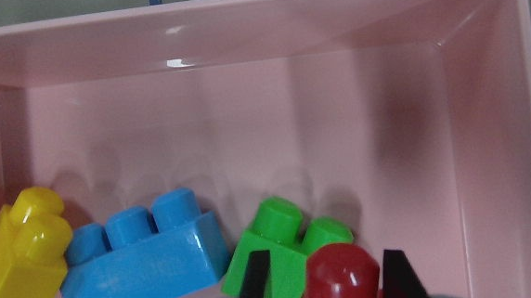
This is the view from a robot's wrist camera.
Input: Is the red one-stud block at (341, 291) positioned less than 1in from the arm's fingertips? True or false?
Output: True.
